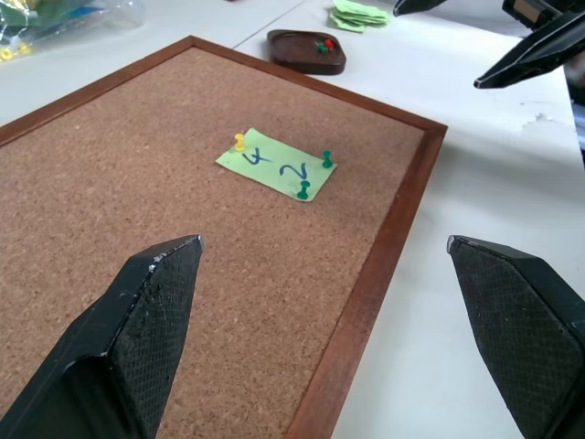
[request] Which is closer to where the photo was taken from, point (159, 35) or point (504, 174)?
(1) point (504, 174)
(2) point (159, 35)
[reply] 1
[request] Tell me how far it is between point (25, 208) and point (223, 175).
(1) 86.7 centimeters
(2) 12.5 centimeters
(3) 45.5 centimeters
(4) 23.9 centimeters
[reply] 2
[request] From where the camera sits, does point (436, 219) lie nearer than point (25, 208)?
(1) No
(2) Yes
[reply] 1
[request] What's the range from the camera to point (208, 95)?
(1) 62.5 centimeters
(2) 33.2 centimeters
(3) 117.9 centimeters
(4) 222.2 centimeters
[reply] 2
